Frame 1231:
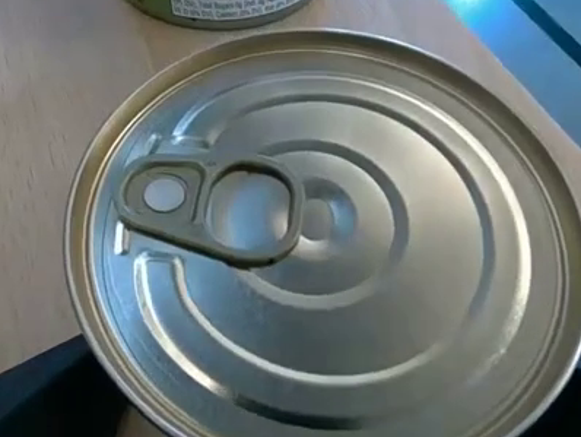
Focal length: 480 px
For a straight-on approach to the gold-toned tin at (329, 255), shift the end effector 0in to the right and 1in up.
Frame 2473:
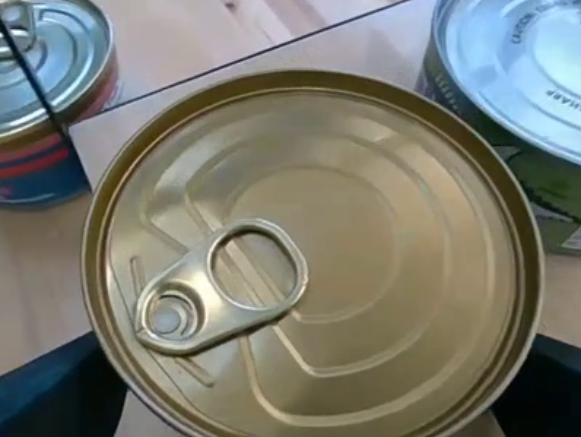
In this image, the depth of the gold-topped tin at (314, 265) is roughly 3in.
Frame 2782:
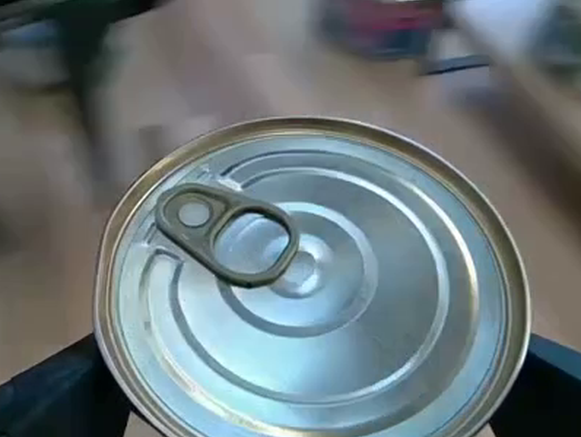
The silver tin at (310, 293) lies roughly 1in from the fingertips.
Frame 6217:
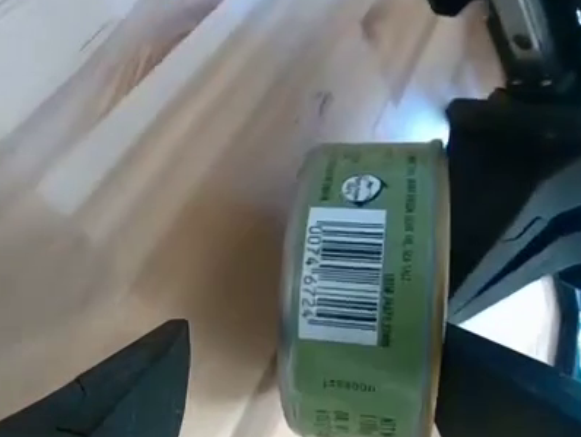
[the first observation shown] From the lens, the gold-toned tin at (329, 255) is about 3in away.
